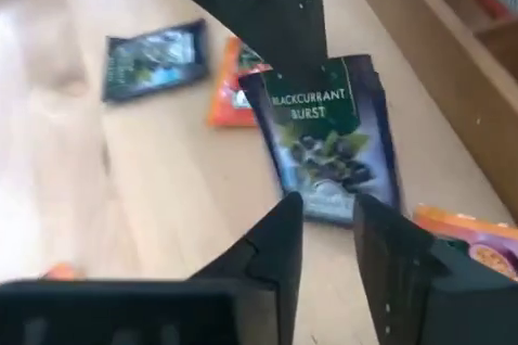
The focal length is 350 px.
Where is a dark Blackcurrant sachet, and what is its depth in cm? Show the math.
Position in the image: (324, 124)
Opposite edges: (273, 158), (387, 121)
Size in pixels = sqrt((387 - 273)^2 + (158 - 121)^2) = 120 px
Actual size ≈ 5.1 cm
Distance = focal length * actual size / size in pixels = 350 * 5.1 / 120 = 14.9 cm
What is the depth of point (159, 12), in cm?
28.9
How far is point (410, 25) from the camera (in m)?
0.203
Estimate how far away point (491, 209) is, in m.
0.168
